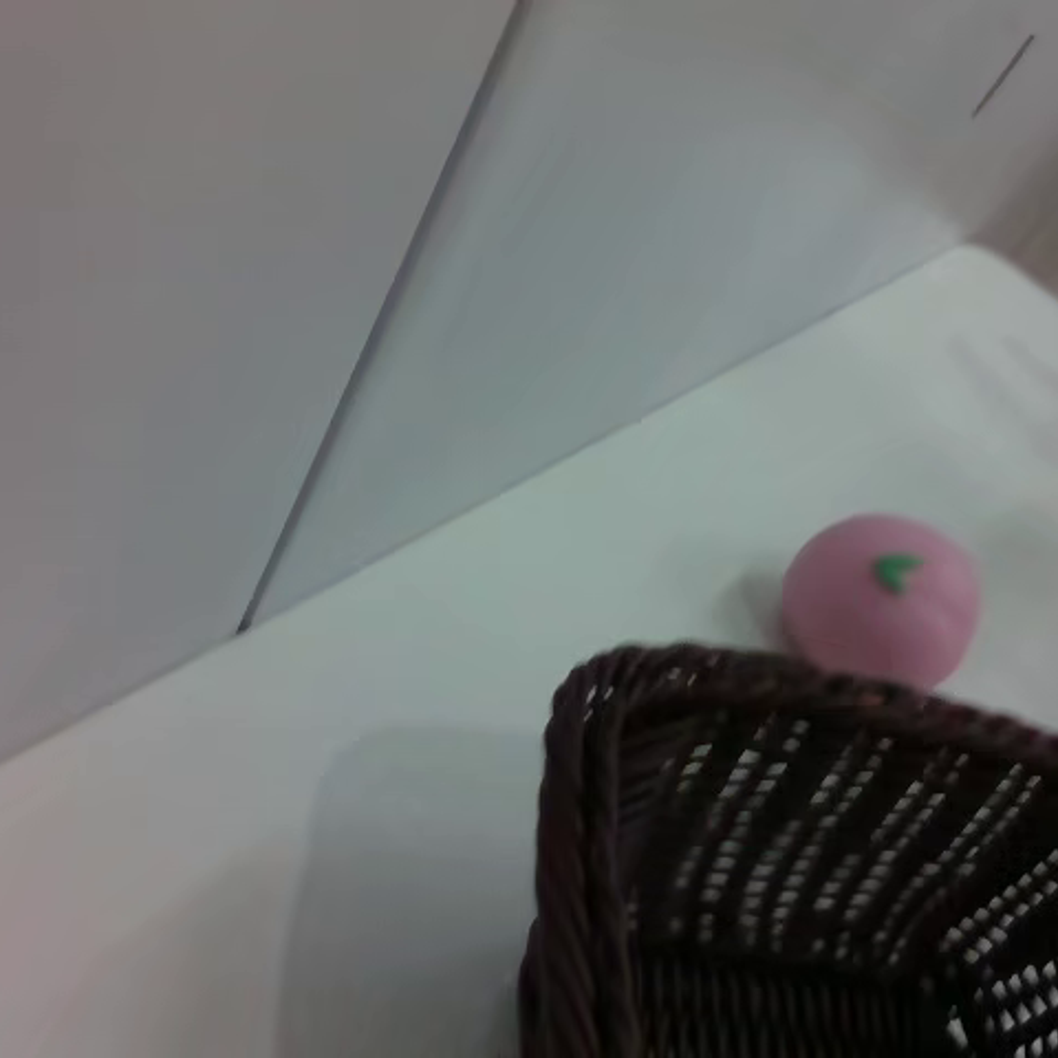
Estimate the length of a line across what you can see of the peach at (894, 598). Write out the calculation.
Real span ≈ 6.5 cm
Opposite edges: (786, 575), (977, 617)
Span in pixels = √((977 - 786)² + (617 - 575)²) = 196 px
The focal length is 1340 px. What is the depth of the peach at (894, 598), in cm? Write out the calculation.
Depth = focal length · real span / span in pixels = 1340 · 6.5 / 196 = 44.4 cm
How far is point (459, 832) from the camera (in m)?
0.37
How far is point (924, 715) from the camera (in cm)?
32.8
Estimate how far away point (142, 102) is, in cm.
20.5
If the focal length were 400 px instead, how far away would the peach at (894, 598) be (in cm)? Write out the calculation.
Depth = focal length · real span / span in pixels = 400 · 6.5 / 196 = 13.3 cm
